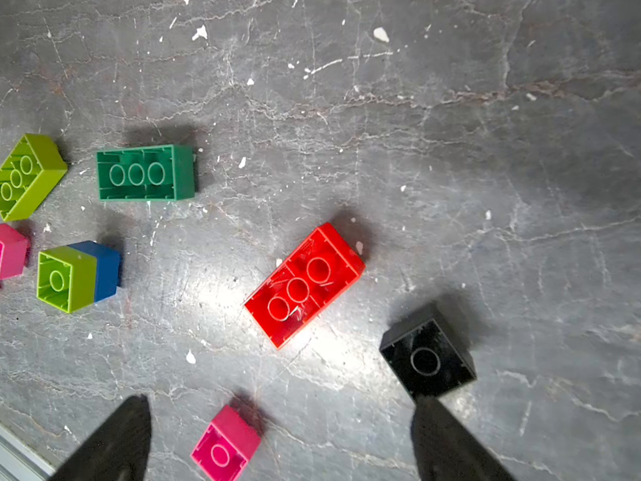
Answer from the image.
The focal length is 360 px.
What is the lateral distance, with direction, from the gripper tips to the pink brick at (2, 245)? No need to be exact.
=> left by 0.23 meters
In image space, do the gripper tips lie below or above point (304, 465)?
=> above
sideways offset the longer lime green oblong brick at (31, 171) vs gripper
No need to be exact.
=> left by 0.19 meters
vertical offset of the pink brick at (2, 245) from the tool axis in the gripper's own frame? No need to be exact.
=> down by 0.07 meters
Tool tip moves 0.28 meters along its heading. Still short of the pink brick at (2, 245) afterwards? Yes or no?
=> no
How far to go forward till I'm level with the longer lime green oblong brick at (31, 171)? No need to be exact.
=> 0.19 meters
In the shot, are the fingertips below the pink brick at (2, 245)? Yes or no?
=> yes
